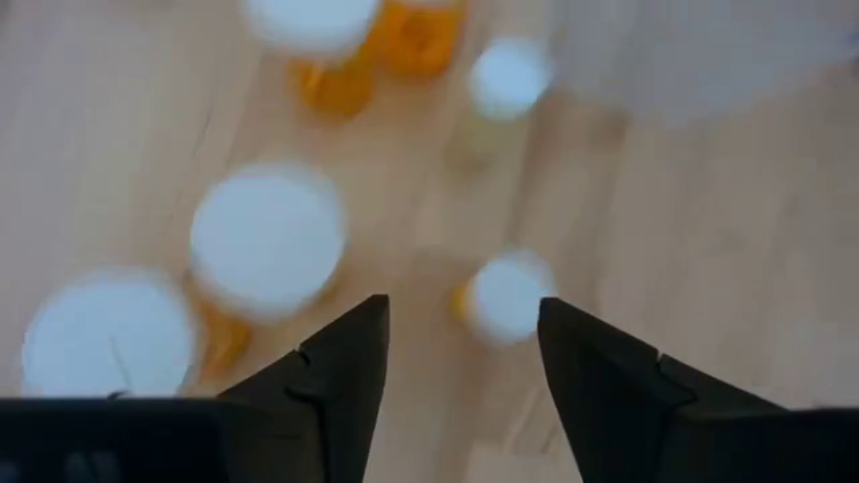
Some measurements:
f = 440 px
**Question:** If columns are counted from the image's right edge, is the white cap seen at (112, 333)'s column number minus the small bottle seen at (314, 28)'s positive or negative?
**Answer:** positive

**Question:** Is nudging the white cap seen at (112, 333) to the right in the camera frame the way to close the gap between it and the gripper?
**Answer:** yes

